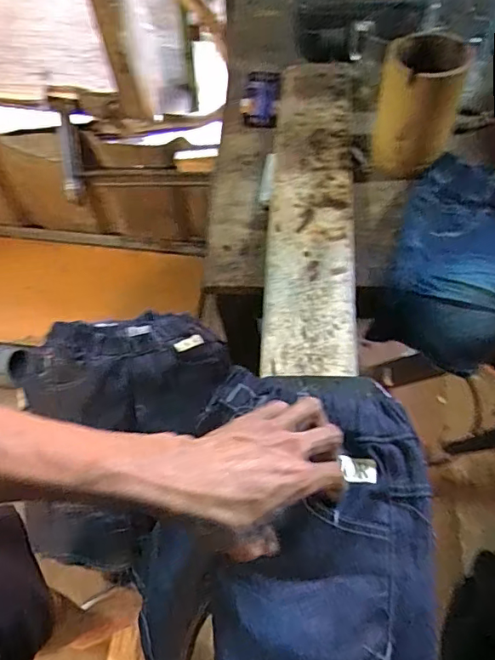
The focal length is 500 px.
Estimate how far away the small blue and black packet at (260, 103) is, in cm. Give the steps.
Endpoints: (260, 71), (260, 128)
Physical size ≈ 8.1 cm
Apparent size = 128 - 71 = 57 px
Depth = focal length · physical size / apparent size = 500 · 8.1 / 57 = 71.1 cm
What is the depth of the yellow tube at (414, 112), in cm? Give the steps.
Endpoints: (435, 30), (397, 178)
Physical size ≈ 18.0 cm
Apparent size = √((435 - 397)² + (178 - 30)²) = 153 px
Depth = focal length · physical size / apparent size = 500 · 18.0 / 153 = 58.8 cm
